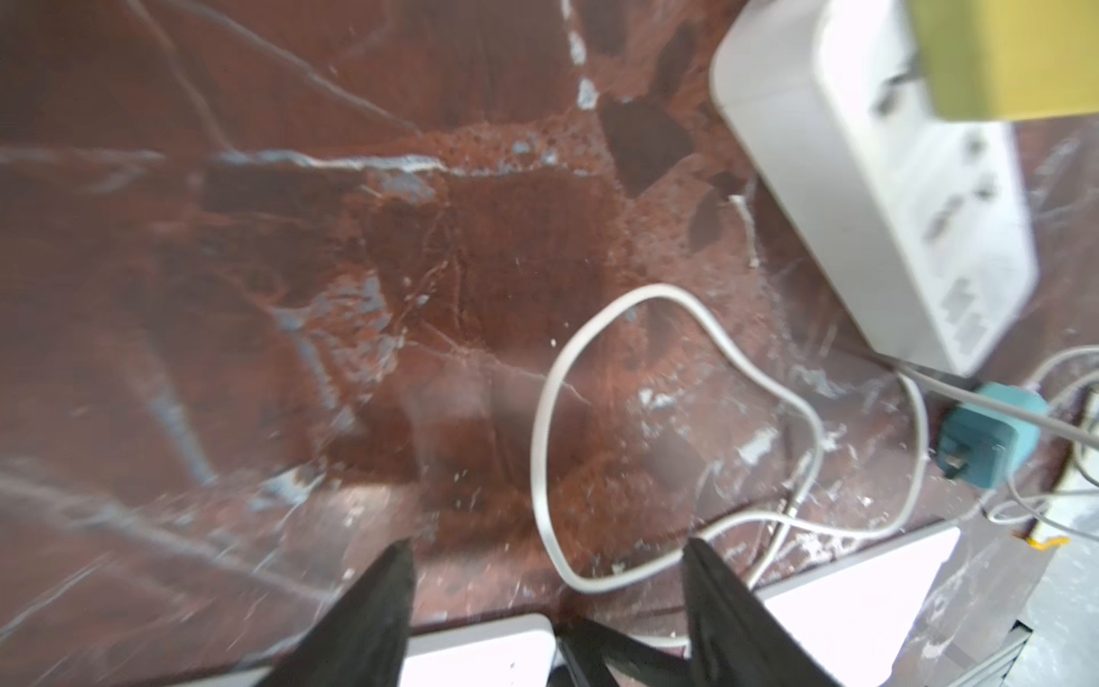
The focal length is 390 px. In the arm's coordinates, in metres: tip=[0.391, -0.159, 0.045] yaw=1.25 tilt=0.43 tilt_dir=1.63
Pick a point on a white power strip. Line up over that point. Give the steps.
White power strip: at (898, 187)
Where the gripper would land: (507, 478)
Offset right in the picture ≈ 0.103 m
Offset up in the picture ≈ 0.083 m
Picture right, in the arm's axes = (cos(yaw), sin(yaw)) = (cos(1.25), sin(1.25)) = (0.315, 0.949)
Picture up, in the arm's axes = (-sin(yaw), cos(yaw)) = (-0.949, 0.315)
Move = offset right · picture right + offset up · picture up = 0.103 · (0.315, 0.949) + 0.083 · (-0.949, 0.315) = (-0.046, 0.124) m
New position = tip + move = (0.391, -0.159) + (-0.046, 0.124) = (0.345, -0.035) m
Distance to move = √((-0.046)² + 0.124²) = 0.132 m
Lined up before moving (within 0.02 m)? 0.132 ≥ 0.02, so no
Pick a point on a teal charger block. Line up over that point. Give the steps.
Teal charger block: at (986, 442)
Where the gripper would land: (507, 478)
Offset right in the picture ≈ 0.267 m
Offset up in the picture ≈ -0.039 m, after correcting for the viewing angle (in raw pixels, the point is above the landing spot)
Picture right, in the arm's axes = (cos(yaw), sin(yaw)) = (cos(1.25), sin(1.25)) = (0.315, 0.949)
Picture up, in the arm's axes = (-sin(yaw), cos(yaw)) = (-0.949, 0.315)
Move = offset right · picture right + offset up · picture up = 0.267 · (0.315, 0.949) + (-0.039) · (-0.949, 0.315) = (0.121, 0.241) m
New position = tip + move = (0.391, -0.159) + (0.121, 0.241) = (0.512, 0.082) m
Distance to move = √(0.121² + 0.241²) = 0.270 m
Lined up before moving (within 0.02 m)? 0.270 ≥ 0.02, so no
